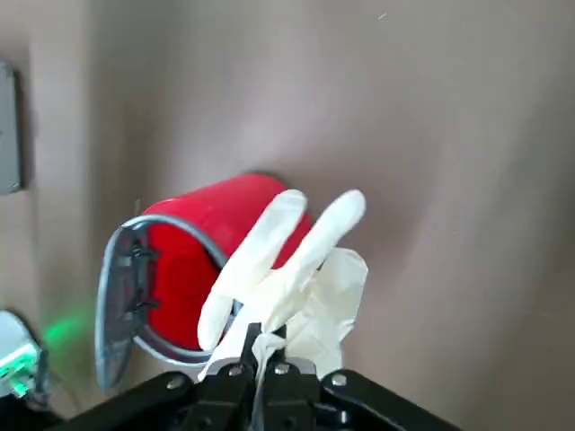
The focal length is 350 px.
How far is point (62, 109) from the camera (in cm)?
60.9
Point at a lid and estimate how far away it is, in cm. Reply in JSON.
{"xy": [138, 251], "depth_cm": 35.3}
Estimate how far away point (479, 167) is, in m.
0.395
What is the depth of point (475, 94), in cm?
37.8
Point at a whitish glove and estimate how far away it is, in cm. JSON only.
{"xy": [300, 295], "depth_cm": 15.2}
